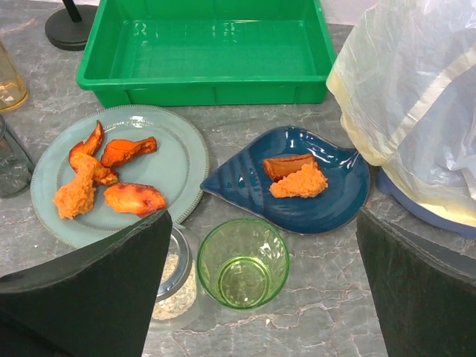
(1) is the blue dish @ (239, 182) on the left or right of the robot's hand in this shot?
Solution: left
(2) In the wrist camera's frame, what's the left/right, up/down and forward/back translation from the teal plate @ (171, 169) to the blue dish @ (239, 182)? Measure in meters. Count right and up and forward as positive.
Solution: [0.092, -0.018, -0.013]
